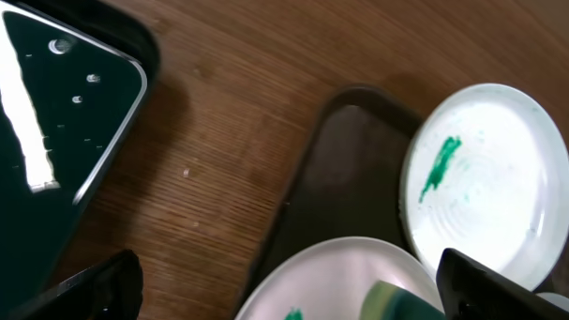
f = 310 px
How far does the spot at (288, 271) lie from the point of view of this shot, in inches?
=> ~8.2 inches
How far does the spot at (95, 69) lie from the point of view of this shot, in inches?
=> ~7.3 inches
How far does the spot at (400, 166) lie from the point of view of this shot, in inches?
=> ~10.2 inches
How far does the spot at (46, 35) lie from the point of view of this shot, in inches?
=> ~7.1 inches
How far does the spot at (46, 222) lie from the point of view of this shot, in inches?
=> ~6.6 inches
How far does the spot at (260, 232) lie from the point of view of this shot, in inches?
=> ~8.3 inches
